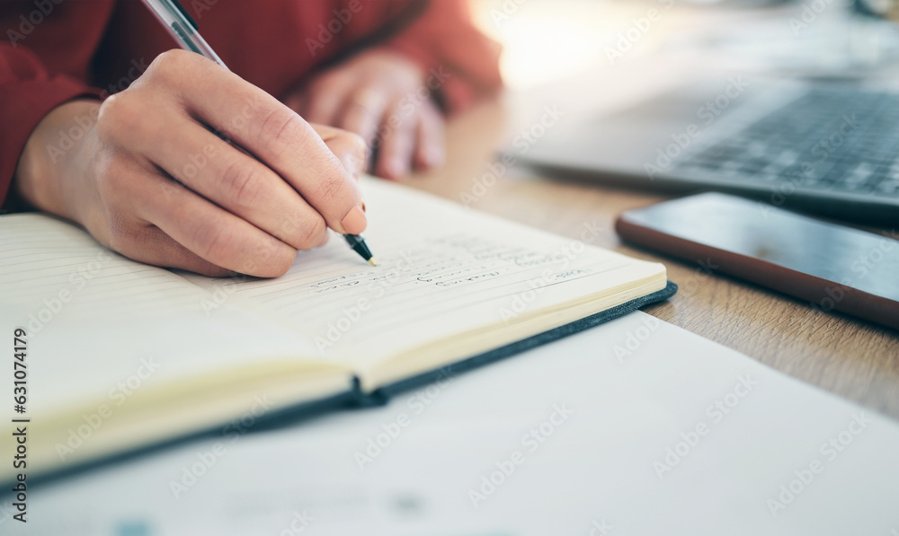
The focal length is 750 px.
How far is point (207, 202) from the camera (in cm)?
31.9
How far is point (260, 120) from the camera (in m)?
0.32
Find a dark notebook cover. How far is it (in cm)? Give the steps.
Position in the image: (378, 394)
Edge pixels: (0, 486), (674, 292)
Size in pixels = sqrt((674 - 0)^2 + (486 - 292)^2) = 701 px
Actual size: about 24.0 cm
Distance from the camera = focal length * actual size / size in pixels = 750 * 24.0 / 701 = 25.7 cm
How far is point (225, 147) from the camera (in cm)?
31.4
